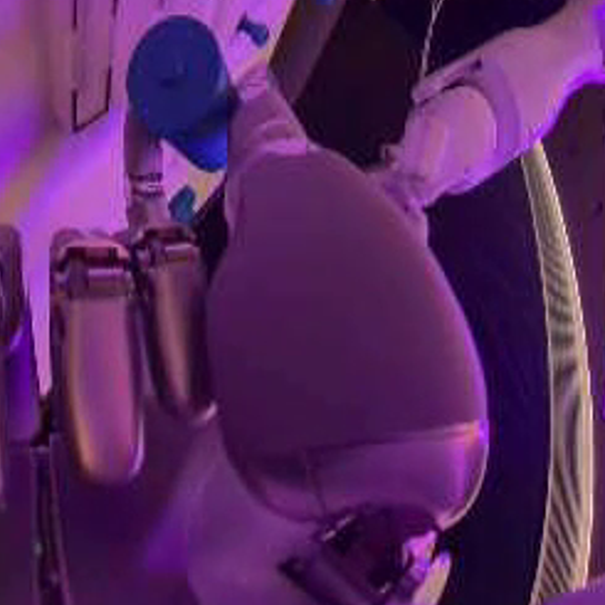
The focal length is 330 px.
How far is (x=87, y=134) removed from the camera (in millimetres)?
119

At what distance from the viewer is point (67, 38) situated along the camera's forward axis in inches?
2.68

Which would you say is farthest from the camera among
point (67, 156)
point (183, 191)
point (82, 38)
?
point (183, 191)

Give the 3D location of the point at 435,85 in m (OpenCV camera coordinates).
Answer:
(0.158, -0.180, 0.327)

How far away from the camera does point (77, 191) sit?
138 mm

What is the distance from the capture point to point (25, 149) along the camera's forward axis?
3.48 inches

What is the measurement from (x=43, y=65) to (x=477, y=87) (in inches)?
15.13

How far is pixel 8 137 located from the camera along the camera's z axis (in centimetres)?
7.7

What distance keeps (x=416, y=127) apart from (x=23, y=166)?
334mm

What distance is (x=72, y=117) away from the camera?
0.300ft

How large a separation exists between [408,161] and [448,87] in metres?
0.085

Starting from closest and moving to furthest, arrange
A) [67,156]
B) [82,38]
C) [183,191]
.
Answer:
[82,38] → [67,156] → [183,191]

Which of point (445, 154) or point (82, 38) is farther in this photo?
point (445, 154)

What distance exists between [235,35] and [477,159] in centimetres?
25.8

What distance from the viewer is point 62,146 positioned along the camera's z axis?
4.26 inches

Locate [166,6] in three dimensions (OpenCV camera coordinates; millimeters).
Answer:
(-48, -87, 94)

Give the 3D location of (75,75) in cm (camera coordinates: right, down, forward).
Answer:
(-7.3, -5.8, 7.9)

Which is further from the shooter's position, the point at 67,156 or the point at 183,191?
the point at 183,191

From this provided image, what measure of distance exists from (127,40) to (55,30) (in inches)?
1.13

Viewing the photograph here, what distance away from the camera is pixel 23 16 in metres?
0.056

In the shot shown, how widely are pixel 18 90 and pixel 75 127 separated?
0.026m

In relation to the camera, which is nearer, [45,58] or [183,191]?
[45,58]

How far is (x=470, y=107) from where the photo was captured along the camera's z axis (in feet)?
0.981
